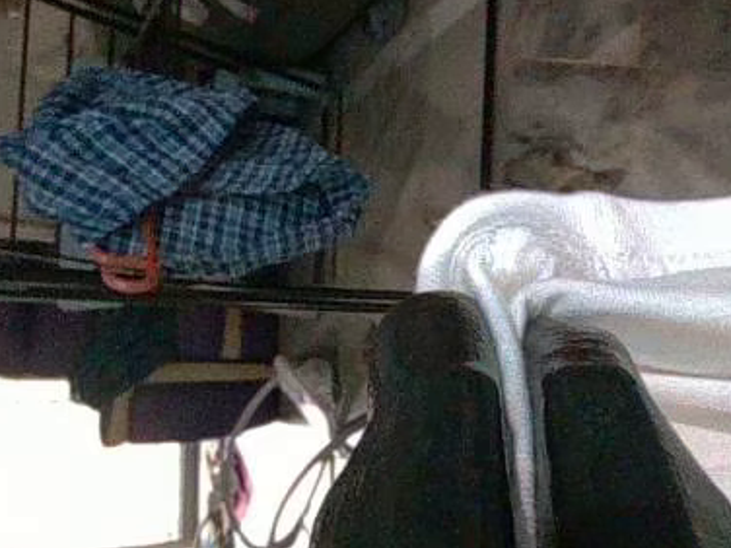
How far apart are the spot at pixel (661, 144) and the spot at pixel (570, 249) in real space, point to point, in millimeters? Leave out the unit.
889
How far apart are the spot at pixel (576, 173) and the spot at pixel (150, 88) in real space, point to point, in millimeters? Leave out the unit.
570
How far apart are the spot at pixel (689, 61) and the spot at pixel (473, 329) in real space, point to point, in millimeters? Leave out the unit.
922
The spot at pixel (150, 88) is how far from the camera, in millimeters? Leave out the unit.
766
